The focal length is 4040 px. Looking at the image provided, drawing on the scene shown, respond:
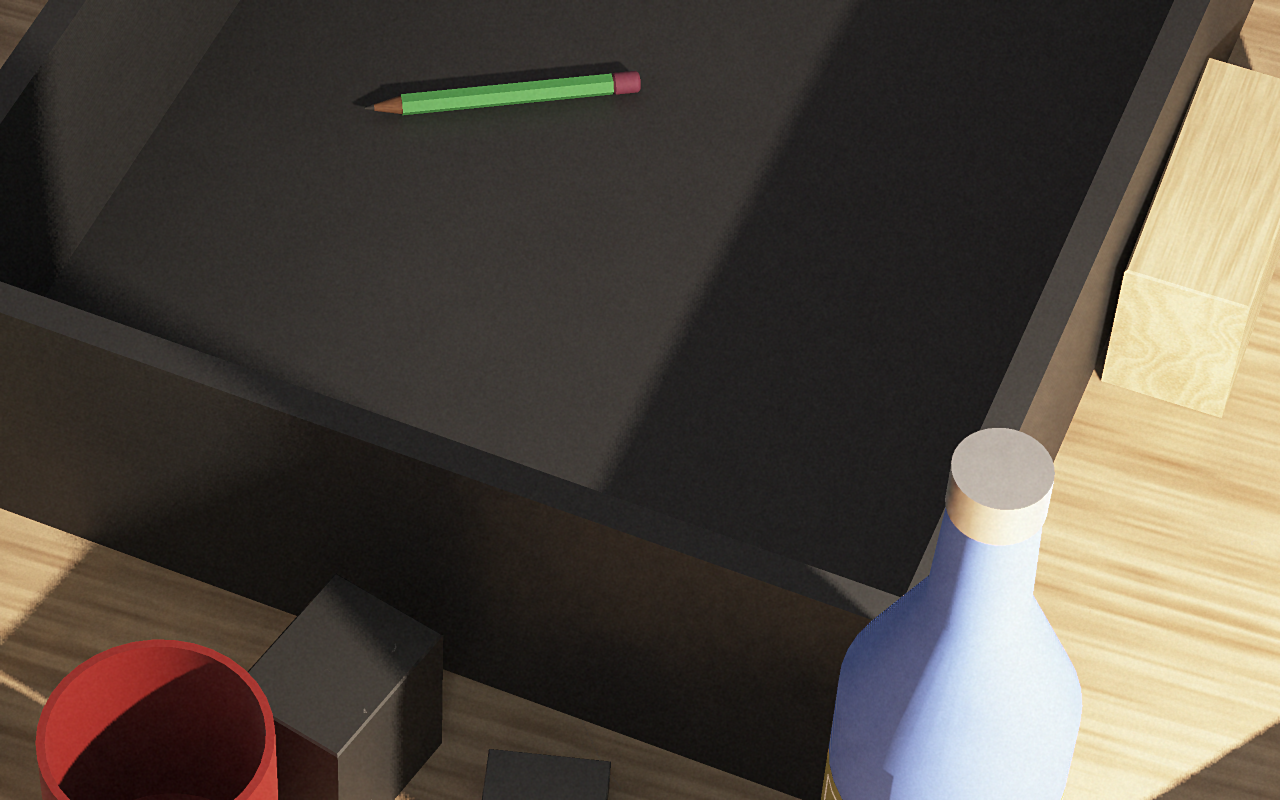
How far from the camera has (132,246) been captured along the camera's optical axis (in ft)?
5.230

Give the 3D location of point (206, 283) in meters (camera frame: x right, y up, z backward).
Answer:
(-0.170, 0.046, -1.584)

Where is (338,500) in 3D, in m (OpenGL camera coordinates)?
(-0.106, -0.035, -1.424)

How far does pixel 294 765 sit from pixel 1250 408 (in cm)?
41.7

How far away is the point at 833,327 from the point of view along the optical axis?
5.198 ft

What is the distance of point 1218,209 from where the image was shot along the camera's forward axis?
5.072 feet

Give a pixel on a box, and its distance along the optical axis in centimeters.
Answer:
(352,697), 138.6 centimeters

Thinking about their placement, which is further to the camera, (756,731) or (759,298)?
(759,298)

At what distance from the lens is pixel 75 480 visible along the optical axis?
1.481 metres

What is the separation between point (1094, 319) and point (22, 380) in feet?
1.312

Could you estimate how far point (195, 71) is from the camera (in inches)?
65.11

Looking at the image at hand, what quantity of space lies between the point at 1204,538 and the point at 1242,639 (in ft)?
0.156

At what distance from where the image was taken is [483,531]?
4.605ft

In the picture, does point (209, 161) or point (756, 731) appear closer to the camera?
point (756, 731)

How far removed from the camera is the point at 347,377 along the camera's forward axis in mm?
1558

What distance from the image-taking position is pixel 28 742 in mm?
1451

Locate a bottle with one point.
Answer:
(964,654)

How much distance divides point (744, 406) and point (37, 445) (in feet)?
0.897

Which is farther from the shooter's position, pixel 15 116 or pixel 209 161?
pixel 209 161
